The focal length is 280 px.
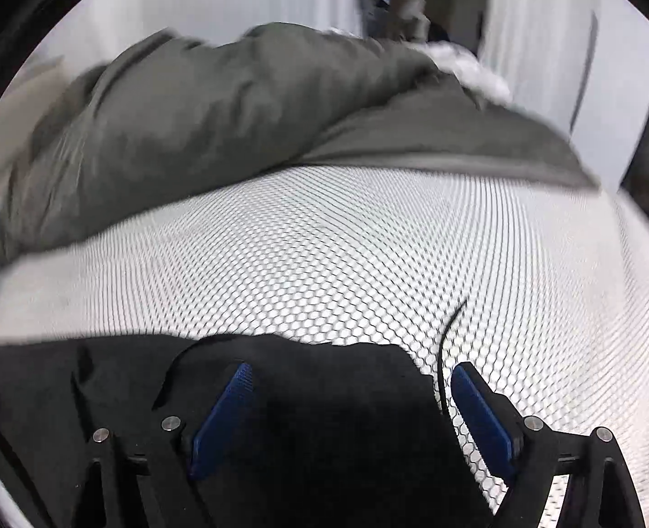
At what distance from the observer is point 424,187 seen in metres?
0.374

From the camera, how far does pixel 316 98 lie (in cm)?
39.3

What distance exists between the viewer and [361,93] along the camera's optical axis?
0.428 m

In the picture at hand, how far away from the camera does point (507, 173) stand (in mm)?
354

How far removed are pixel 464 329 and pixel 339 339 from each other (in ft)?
0.356

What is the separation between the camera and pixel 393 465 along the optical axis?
0.121 meters

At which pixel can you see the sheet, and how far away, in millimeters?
(340, 251), 301 millimeters

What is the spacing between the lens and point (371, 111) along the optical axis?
0.438 meters

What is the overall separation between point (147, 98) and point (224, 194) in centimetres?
23.3

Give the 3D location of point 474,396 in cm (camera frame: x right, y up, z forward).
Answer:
(5.4, -4.7, 8.2)

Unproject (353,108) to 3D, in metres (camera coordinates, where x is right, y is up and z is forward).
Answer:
(0.045, 0.271, 0.433)

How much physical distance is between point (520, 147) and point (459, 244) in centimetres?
26.9

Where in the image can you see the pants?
(294,388)

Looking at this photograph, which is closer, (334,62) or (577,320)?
(577,320)

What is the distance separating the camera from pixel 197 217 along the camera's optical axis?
14.64 inches

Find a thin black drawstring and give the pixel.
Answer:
(440,357)

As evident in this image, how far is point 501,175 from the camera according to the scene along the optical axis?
35.8 centimetres

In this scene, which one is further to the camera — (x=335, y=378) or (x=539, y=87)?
(x=539, y=87)

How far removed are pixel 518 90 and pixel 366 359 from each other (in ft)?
7.248
